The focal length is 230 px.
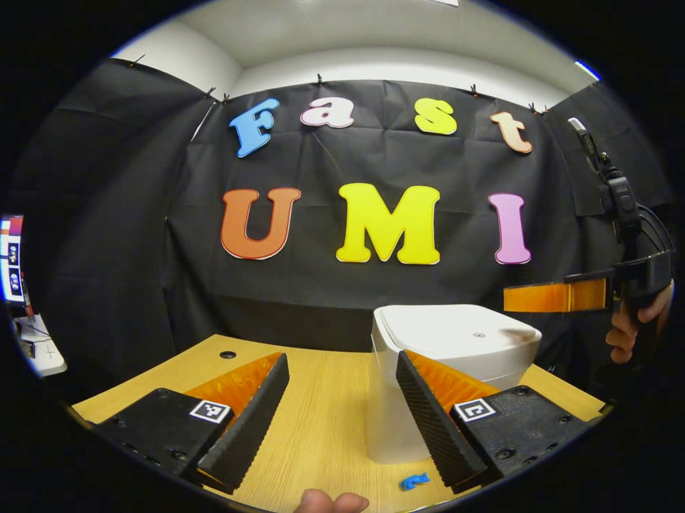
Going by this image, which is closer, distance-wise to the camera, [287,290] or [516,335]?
[516,335]

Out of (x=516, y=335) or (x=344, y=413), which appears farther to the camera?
(x=344, y=413)

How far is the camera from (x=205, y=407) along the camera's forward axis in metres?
0.06

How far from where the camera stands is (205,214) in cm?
75.2

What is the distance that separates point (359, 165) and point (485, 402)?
804mm

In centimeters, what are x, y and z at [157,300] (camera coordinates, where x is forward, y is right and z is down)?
(67.0, -74.1, 19.1)

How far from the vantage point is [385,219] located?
713mm

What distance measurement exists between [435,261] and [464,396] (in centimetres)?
66.0

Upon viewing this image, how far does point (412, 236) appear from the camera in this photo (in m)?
0.70

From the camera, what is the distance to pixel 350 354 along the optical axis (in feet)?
2.05

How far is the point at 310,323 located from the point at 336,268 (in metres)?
0.22

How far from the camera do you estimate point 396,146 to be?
29.11 inches

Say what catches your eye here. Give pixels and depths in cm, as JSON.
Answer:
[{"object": "white garbage bin", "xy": [442, 356], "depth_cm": 16.1}, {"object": "black cloth wall", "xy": [349, 286], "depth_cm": 71.5}, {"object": "wooden desktop", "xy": [321, 420], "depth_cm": 30.8}]

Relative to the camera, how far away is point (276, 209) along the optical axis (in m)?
0.75

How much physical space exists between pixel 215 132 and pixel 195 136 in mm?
111

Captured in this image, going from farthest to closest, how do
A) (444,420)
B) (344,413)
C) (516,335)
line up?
(344,413)
(516,335)
(444,420)

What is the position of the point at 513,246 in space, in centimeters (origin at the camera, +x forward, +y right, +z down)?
(64.6, 60.7, -4.7)

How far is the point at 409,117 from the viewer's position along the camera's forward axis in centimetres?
73.8
